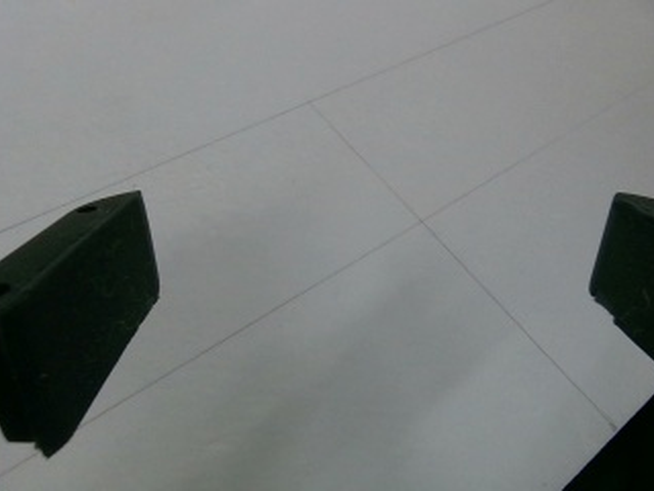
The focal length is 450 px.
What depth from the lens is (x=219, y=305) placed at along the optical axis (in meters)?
0.174

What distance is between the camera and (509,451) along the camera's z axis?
148 millimetres

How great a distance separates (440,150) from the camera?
0.729 ft

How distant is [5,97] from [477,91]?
249 millimetres

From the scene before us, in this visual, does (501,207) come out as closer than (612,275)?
No

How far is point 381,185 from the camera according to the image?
20.9cm

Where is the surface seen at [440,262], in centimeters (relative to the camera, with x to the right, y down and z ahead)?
(4.8, 0.7, 18.7)

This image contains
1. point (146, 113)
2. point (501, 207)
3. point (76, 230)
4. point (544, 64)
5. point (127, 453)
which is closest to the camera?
point (76, 230)

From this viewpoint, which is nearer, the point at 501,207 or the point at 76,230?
the point at 76,230

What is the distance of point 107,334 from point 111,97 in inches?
7.83

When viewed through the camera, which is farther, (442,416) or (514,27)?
(514,27)

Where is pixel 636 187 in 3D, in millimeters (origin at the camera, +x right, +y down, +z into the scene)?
(155, -29, 214)

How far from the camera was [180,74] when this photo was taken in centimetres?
24.6

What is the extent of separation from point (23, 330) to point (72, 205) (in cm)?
16.0

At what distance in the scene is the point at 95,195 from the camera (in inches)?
7.87

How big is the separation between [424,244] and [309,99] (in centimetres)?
10.5

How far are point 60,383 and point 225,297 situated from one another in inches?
4.39

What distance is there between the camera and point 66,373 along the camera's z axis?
0.065m

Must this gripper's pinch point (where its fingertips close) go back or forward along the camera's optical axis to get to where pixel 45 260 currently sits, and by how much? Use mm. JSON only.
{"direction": "back", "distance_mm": 44}

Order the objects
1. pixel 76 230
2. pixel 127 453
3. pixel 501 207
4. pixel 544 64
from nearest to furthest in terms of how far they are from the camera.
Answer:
pixel 76 230 < pixel 127 453 < pixel 501 207 < pixel 544 64

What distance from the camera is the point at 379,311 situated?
17.4 cm

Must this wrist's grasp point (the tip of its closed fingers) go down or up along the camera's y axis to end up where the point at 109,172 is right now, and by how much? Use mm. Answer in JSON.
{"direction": "up", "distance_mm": 29}

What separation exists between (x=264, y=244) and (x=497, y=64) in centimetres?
18.3

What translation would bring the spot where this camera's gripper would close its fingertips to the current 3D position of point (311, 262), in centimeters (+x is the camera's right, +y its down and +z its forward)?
(-1.5, 1.2, 7.8)

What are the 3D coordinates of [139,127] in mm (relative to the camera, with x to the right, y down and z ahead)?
(-92, -58, 223)

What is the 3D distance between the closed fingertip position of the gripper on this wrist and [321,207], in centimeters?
9.5

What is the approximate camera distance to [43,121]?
223 mm
